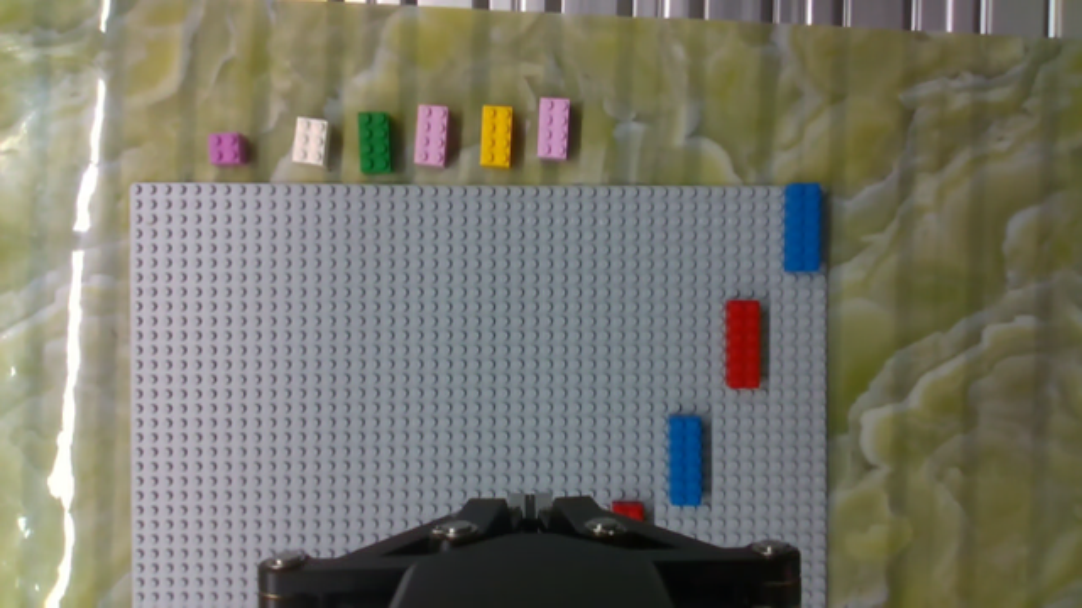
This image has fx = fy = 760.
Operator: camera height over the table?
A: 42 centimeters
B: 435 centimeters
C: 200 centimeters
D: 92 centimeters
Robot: A
